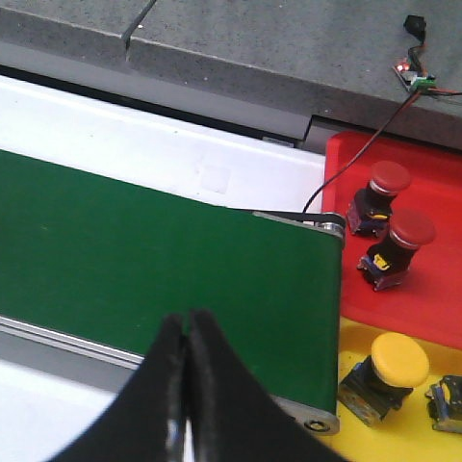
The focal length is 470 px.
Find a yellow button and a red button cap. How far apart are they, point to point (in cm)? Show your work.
Yellow button: at (401, 365), depth ≈ 30.9 cm
Red button cap: at (389, 173), depth ≈ 43.3 cm
Difference across the image ≈ 14.3 cm
Depth difference = 43.3 - 30.9 = 12.4 cm
Total distance = √(difference across the image² + depth difference²) = √(14.3² + 12.4²) = 18.9 cm
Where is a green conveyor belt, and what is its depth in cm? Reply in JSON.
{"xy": [64, 249], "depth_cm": 35.1}
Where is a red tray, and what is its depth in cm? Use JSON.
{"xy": [442, 305], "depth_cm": 43.2}
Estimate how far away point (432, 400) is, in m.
0.363
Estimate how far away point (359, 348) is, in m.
0.391
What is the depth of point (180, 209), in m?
0.388
